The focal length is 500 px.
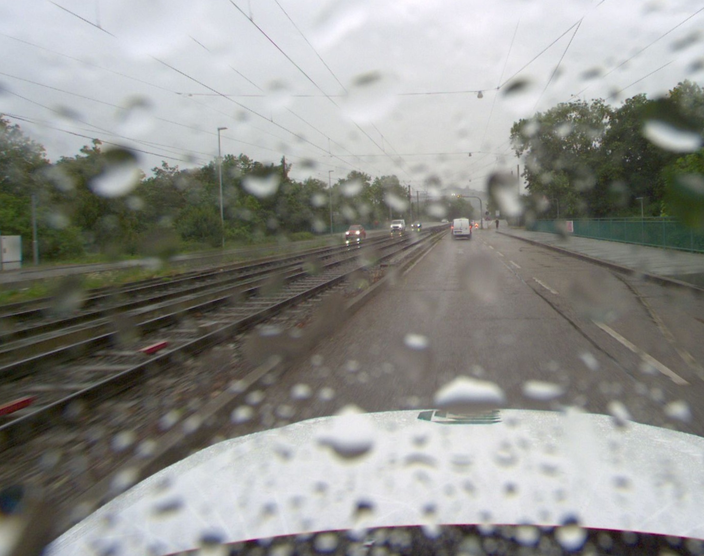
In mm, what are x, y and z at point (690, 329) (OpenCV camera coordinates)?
(4652, 744, 6283)

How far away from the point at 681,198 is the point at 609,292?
11647mm

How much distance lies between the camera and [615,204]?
183ft

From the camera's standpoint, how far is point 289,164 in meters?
72.7

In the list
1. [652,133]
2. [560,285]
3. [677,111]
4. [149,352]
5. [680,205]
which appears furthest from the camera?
[652,133]

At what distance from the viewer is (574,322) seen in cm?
708

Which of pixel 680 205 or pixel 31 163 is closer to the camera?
pixel 680 205

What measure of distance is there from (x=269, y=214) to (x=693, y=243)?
3858 centimetres

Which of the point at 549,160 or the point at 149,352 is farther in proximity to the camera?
the point at 549,160

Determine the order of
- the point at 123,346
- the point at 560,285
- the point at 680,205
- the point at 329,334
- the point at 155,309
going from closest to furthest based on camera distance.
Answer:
1. the point at 329,334
2. the point at 123,346
3. the point at 155,309
4. the point at 560,285
5. the point at 680,205

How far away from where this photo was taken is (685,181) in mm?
17228

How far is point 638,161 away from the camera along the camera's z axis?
181 feet

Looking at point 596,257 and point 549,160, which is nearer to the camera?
point 596,257

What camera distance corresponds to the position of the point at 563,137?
2304 inches

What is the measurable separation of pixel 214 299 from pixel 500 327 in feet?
23.6

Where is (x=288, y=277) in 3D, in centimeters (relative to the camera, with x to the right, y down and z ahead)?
(-161, -5, 1485)

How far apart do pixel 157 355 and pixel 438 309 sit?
13.9ft

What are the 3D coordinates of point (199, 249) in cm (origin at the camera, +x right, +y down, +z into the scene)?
(-944, -195, 3537)

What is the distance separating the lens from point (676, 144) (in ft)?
148

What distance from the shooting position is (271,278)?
15.6 m

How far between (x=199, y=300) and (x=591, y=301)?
26.3 ft

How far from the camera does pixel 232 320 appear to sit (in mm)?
9193

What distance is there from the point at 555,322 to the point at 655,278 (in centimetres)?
637
